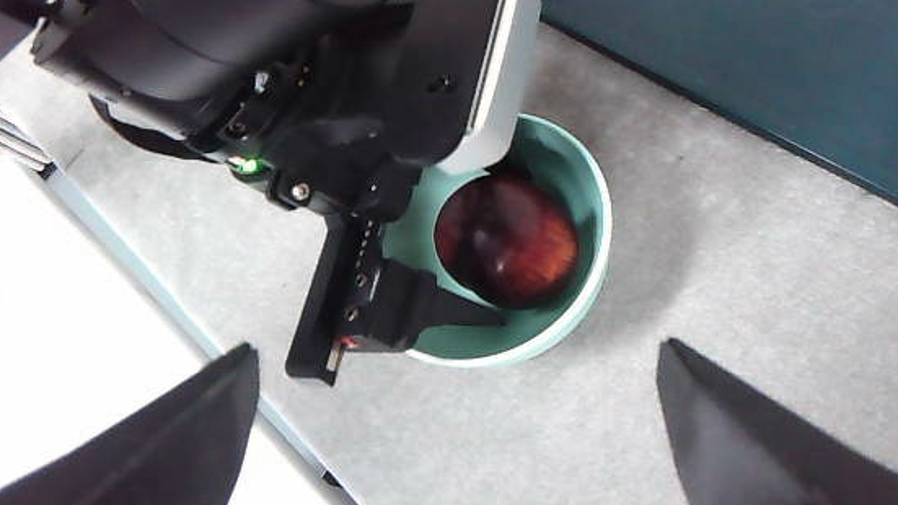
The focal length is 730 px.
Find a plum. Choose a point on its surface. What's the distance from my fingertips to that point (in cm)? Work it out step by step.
Where the fingertips would meet: at (463, 364), depth: about 12.3 cm
Plum: at (507, 240), depth: about 30.6 cm
Forward = object depth - fingertip depth = 30.6 - 12.3 = 18.3 cm
Right of the fingertips: about 2.0 cm
Down from the fingertips: about -0.8 cm
Total distance = sqrt(forward^2 + right^2 + down^2) = sqrt(18.3^2 + 2.0^2 + (-0.8)^2) = 18.4 cm
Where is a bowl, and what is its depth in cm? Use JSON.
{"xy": [590, 240], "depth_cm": 31.8}
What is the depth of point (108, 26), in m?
0.178
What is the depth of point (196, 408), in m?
0.098
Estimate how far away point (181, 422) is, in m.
0.094
